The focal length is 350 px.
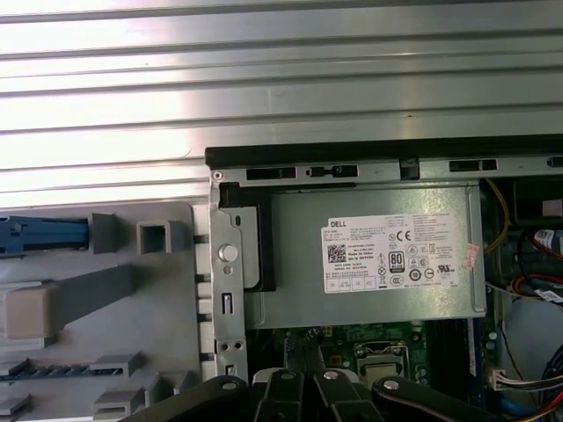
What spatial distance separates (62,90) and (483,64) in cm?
44.0

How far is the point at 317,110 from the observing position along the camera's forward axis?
1.178 feet

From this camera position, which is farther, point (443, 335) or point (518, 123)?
point (518, 123)

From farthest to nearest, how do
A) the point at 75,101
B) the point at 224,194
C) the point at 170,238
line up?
the point at 75,101 > the point at 170,238 > the point at 224,194

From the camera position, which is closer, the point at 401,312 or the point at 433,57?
the point at 401,312

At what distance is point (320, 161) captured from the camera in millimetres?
189

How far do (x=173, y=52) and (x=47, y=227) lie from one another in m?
0.21

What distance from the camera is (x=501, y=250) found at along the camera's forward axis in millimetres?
341

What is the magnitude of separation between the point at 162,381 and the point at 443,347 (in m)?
0.27

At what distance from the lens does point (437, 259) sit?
198 millimetres

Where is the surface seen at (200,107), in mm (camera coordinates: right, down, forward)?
(-84, -110, 357)

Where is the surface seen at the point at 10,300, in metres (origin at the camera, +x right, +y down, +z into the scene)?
(-0.164, 0.051, 0.207)

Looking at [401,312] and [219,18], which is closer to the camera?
[401,312]

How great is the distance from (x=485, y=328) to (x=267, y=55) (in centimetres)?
34.8

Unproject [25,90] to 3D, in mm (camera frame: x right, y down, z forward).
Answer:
(-265, -129, 355)

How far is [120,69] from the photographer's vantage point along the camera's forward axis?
1.171 feet

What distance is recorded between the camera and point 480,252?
0.652 ft

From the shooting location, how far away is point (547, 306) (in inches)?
13.51

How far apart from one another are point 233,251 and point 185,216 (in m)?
0.18

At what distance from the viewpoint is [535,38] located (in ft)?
1.19

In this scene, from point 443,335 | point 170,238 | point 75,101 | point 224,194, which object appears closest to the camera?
point 224,194

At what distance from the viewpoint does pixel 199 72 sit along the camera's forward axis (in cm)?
35.8

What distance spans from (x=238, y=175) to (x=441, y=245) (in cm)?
12.1
